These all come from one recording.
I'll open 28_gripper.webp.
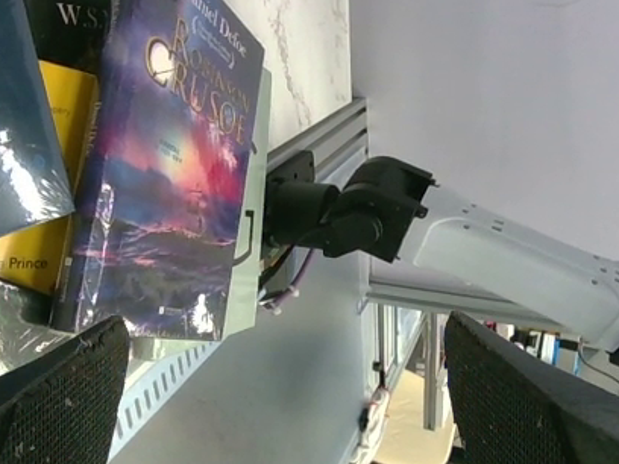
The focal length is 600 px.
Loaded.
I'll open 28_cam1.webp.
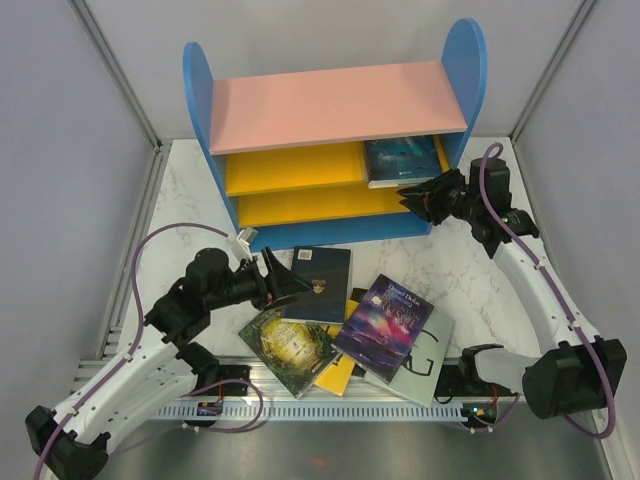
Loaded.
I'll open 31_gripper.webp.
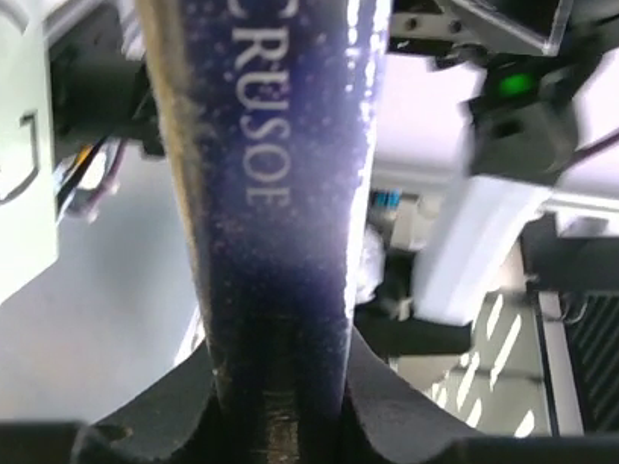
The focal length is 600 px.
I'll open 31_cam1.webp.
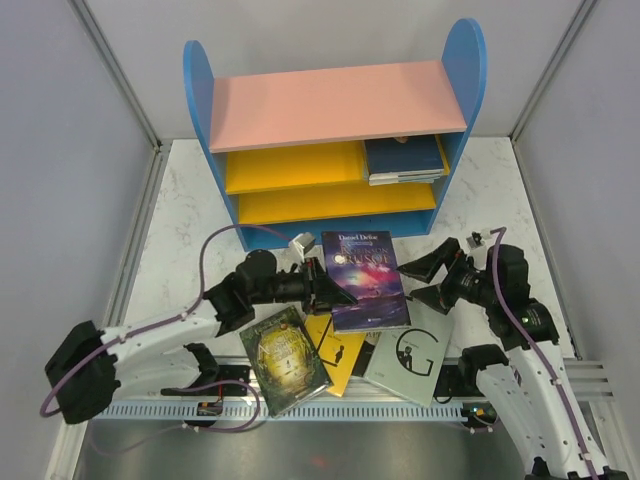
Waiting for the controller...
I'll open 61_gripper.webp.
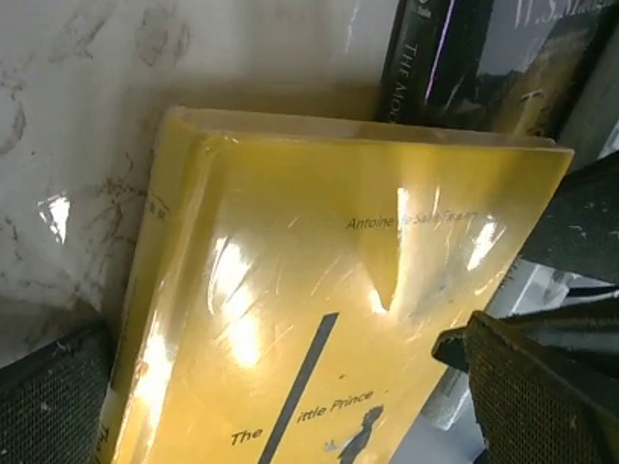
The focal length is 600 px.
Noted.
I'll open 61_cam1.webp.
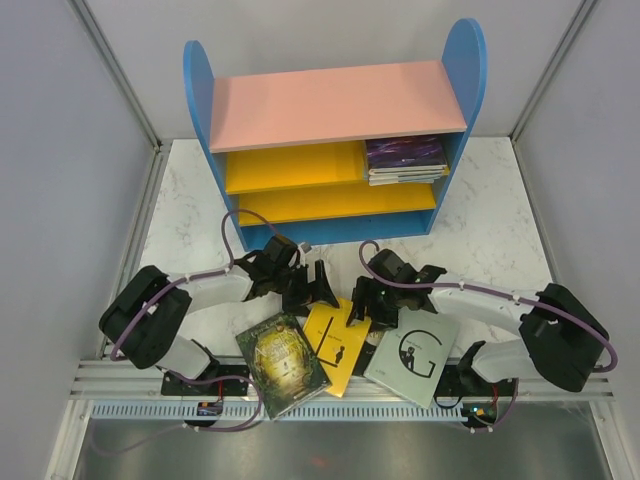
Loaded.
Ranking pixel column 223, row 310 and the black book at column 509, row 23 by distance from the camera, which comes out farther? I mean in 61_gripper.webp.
the black book at column 509, row 23
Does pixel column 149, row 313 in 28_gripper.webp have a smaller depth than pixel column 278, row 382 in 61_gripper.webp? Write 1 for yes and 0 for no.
0
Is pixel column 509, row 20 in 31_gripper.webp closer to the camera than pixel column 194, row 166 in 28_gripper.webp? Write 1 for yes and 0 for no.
1
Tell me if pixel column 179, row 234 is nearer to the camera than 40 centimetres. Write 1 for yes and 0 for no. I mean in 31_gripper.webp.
0
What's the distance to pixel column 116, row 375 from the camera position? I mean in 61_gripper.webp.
14.0 centimetres
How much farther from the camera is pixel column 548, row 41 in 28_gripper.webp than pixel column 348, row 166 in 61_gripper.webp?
56.2 centimetres
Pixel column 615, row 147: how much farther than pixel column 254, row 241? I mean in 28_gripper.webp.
22.5 centimetres
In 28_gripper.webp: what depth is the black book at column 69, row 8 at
31.1 centimetres
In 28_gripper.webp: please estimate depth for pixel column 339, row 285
79.5 centimetres
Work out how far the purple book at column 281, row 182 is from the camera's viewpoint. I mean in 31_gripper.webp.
6.2 centimetres
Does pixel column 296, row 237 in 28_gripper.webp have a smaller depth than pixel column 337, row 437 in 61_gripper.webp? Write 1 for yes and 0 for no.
0
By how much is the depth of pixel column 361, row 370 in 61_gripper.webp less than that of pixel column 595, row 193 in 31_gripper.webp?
56.2 centimetres
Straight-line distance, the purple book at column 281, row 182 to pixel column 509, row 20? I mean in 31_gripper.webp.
17.4 centimetres
